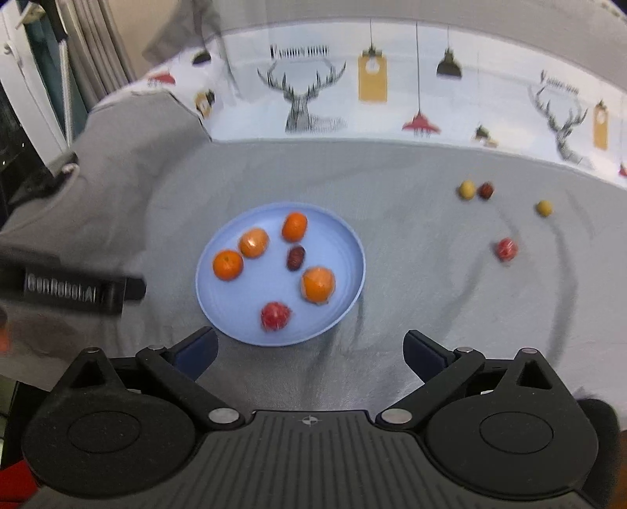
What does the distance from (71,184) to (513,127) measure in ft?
2.66

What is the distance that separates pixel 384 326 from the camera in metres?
0.30

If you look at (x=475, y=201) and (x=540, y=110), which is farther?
(x=540, y=110)

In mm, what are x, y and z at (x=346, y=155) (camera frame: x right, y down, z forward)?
(62, -188, 489)

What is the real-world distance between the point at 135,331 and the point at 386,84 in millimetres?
633

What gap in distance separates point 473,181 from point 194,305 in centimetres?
46.2

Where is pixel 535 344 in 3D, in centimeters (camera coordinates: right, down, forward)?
(25.6, 9.4, 25.3)

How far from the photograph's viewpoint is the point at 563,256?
12.37 inches

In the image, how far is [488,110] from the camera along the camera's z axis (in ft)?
1.60

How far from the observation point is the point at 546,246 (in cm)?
33.0

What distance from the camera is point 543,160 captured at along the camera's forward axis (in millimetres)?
443

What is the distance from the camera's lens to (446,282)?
0.32m

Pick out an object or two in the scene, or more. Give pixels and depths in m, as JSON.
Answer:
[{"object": "red wrapped fruit", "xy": [275, 315], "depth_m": 0.294}, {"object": "dark red date", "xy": [486, 190], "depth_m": 0.391}, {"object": "printed pillow", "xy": [372, 86], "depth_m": 0.530}, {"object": "light blue plate", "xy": [223, 302], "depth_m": 0.332}]

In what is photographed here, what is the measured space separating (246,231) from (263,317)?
5.37 inches

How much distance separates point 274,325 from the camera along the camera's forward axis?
11.61 inches

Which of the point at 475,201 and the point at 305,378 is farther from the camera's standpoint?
the point at 475,201

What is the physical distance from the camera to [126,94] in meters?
0.42
